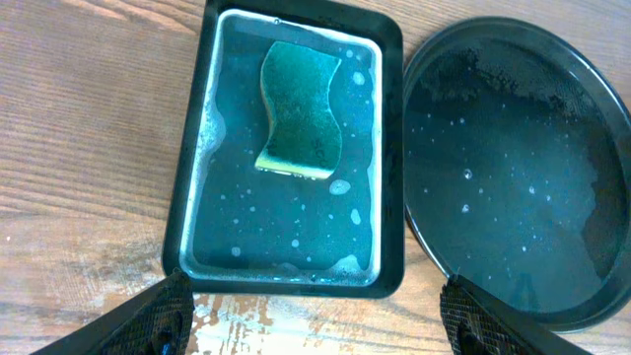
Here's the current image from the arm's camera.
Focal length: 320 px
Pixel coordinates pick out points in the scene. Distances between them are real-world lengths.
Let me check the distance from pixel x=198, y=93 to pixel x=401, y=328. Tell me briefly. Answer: Looks like 27.9 centimetres.
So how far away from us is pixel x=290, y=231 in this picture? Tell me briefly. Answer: About 27.8 centimetres.
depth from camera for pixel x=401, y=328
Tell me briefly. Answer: Close to 29.3 centimetres.
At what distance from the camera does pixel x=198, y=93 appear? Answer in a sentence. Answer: Its depth is about 27.7 centimetres.
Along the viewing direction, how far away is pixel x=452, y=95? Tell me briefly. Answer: Somewhere near 36.1 centimetres.
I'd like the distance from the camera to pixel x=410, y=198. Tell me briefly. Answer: Maybe 31.9 centimetres.
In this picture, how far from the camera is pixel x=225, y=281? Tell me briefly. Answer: 25.2 centimetres from the camera.
